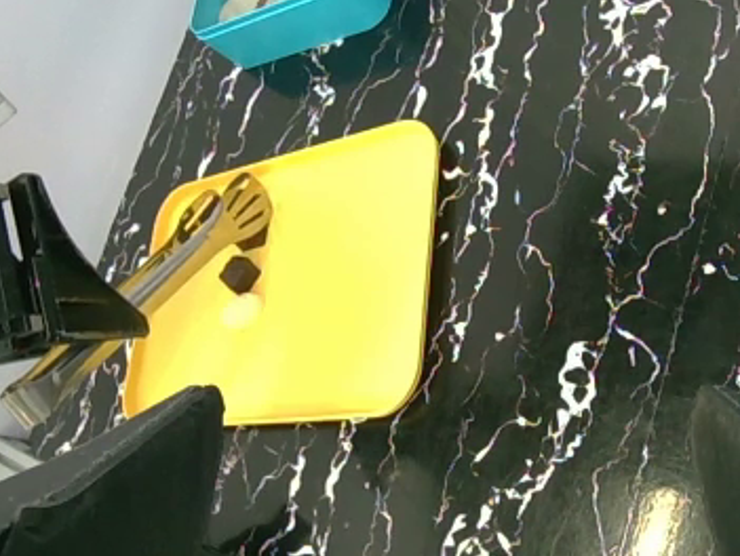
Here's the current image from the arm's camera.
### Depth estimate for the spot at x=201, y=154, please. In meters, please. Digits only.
0.790

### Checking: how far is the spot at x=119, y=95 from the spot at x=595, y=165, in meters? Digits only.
0.579

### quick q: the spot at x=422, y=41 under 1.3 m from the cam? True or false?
true

